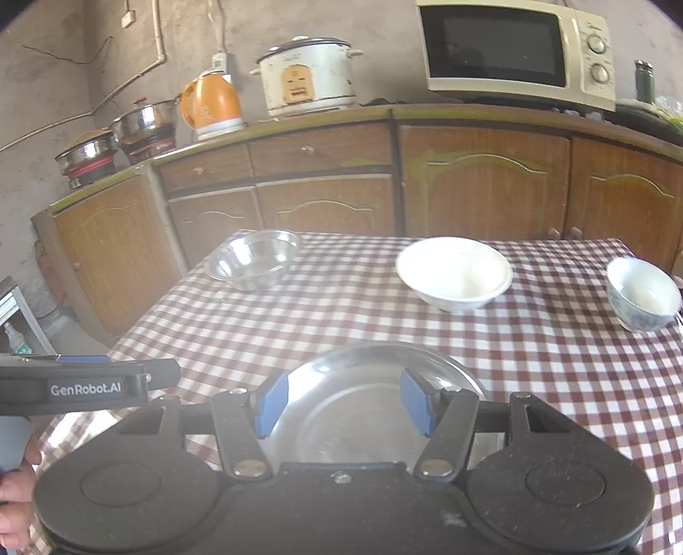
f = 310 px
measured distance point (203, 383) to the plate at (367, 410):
0.197 metres
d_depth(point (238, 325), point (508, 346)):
0.101 metres
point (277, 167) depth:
0.735 metres
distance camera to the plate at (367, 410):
0.288 metres
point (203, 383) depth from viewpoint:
0.344 metres
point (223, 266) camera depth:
0.520 metres
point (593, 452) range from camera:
0.048 metres
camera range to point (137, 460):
0.050 metres
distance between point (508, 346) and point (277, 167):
0.661 metres
